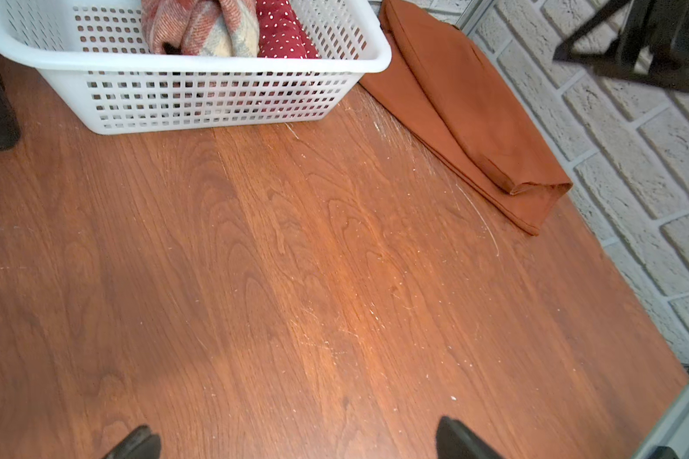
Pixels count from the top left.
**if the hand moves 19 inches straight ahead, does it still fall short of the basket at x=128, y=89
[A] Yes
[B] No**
B

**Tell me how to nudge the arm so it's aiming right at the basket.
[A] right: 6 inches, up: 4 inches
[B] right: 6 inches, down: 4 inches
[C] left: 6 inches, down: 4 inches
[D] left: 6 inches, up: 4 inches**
D

